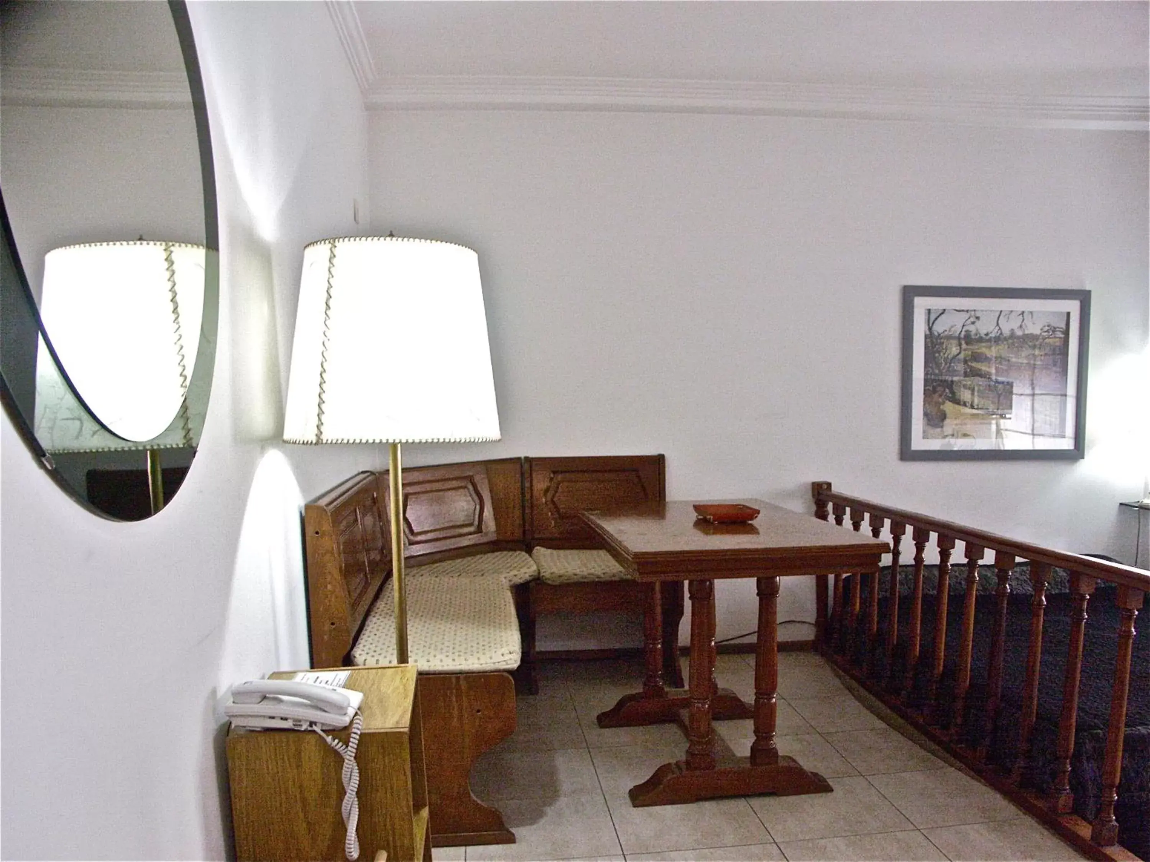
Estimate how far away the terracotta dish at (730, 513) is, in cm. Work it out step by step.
Edges: (694, 512), (760, 512)
Physical span ≈ 24.0 cm
Span in pixels = 760 - 694 = 66 px
Focal length ≈ 740 px
Distance = focal length · physical span / span in pixels = 740 · 24.0 / 66 = 269.1 cm
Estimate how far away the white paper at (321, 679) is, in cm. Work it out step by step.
Edges: (292, 678), (348, 678)
Physical span ≈ 12.2 cm
Span in pixels = 348 - 292 = 56 px
Distance = focal length · physical span / span in pixels = 740 · 12.2 / 56 = 161.2 cm
